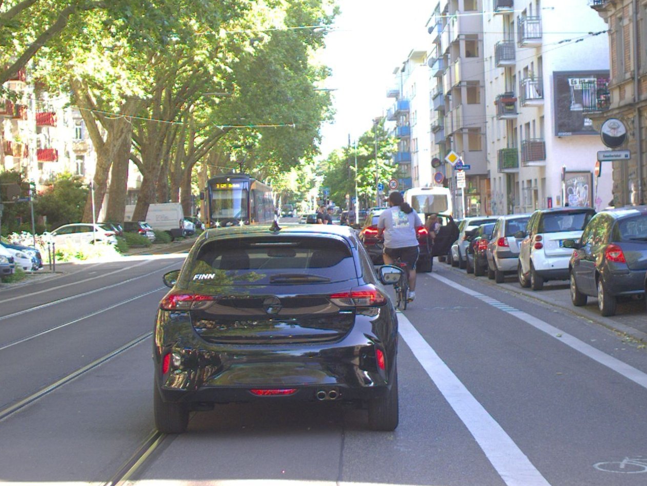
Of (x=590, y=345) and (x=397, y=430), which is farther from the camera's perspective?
(x=590, y=345)

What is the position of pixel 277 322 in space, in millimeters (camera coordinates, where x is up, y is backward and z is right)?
(-511, -11375, -300)

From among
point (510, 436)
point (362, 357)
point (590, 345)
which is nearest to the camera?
point (362, 357)

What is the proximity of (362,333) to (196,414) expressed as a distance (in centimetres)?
131

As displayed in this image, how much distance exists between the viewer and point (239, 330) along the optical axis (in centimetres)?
1139

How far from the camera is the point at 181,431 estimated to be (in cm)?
1172

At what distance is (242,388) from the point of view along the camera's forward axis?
1100cm

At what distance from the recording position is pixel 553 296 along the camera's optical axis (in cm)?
3114

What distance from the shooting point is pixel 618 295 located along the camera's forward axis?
2456 cm

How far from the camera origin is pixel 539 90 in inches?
3072

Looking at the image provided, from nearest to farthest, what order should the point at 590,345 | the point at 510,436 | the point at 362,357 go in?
the point at 362,357 < the point at 510,436 < the point at 590,345

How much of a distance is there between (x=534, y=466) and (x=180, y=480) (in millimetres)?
2191

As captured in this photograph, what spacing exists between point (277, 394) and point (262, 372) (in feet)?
0.58

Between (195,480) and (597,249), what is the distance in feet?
56.9

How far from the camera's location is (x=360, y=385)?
37.5 ft

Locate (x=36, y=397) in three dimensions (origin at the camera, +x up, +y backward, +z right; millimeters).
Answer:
(-1348, -15422, -2521)

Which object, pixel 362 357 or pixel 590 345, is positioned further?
pixel 590 345

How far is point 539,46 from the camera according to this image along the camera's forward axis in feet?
261

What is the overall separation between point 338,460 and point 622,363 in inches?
317

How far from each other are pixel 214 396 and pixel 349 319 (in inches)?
40.0

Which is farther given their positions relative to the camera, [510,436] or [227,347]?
[510,436]

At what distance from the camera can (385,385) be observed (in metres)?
11.5

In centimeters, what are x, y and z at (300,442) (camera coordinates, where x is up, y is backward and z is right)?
(-133, -1179, -15)
